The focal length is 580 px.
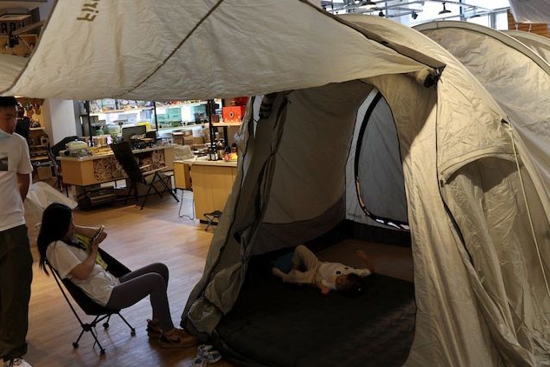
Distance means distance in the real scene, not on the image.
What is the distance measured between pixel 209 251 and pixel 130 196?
517 cm

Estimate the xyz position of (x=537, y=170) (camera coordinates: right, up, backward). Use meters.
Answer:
(1.49, 0.08, -3.33)

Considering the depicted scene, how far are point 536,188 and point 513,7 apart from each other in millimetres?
5268

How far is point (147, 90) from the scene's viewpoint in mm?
2470

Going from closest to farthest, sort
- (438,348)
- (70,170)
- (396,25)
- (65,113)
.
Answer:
(438,348) → (396,25) → (70,170) → (65,113)

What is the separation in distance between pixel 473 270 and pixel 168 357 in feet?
6.05

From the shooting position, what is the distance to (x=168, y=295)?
4467 millimetres

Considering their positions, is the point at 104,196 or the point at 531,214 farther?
the point at 104,196

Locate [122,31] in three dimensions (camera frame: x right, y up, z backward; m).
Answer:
(-0.50, 0.50, -1.90)

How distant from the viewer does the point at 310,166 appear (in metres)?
4.73

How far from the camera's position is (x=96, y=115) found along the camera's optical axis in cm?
1138

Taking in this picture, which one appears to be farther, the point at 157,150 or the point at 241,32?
the point at 157,150

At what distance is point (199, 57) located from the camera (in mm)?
2235

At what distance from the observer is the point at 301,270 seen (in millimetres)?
4349

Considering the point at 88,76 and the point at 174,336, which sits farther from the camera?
the point at 174,336

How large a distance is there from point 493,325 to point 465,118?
997 mm

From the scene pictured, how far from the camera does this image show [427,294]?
2696 mm

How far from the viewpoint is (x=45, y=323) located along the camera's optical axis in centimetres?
411

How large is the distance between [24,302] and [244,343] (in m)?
1.28

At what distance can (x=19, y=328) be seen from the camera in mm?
3284

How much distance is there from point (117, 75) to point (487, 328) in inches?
78.1

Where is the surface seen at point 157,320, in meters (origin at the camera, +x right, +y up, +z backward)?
(-0.73, -0.86, -3.63)

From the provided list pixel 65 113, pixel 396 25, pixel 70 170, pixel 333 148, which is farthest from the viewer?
pixel 65 113
